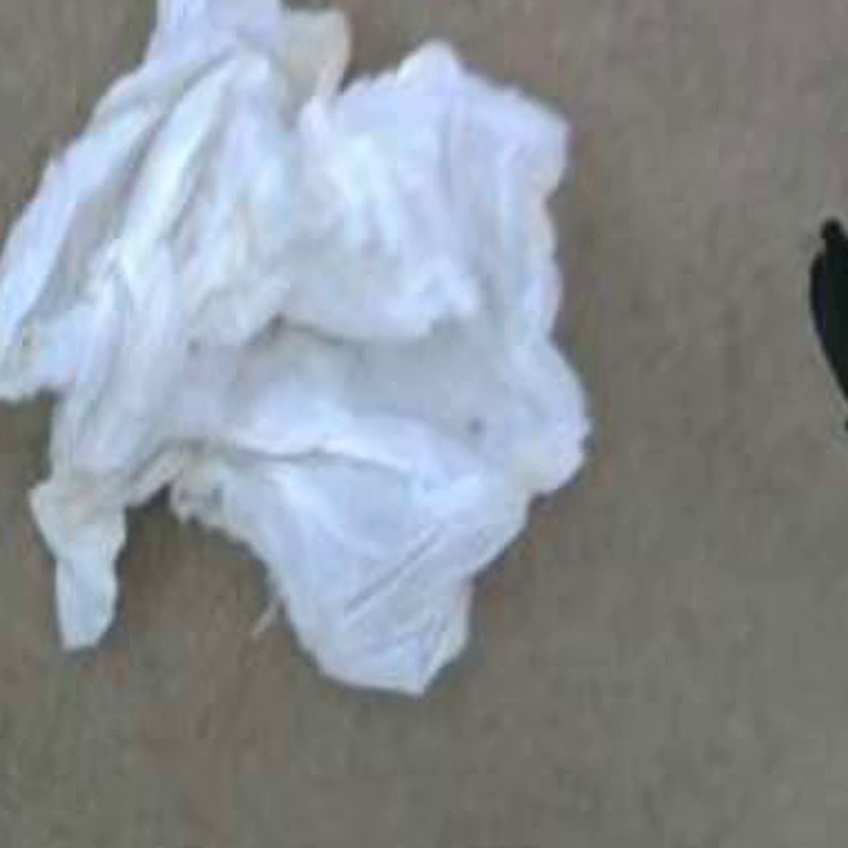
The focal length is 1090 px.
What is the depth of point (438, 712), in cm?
20.1
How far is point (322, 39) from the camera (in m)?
0.20
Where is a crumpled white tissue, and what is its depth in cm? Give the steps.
Pixel: (291, 315)
Edge pixels: (21, 212), (531, 503)
Size in the image = sqrt((531 - 21)^2 + (503 - 212)^2) = 587 px
True size: about 9.8 cm
Distance from the camera = focal length * true size / size in the image = 1090 * 9.8 / 587 = 18.2 cm
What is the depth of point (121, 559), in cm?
20.2
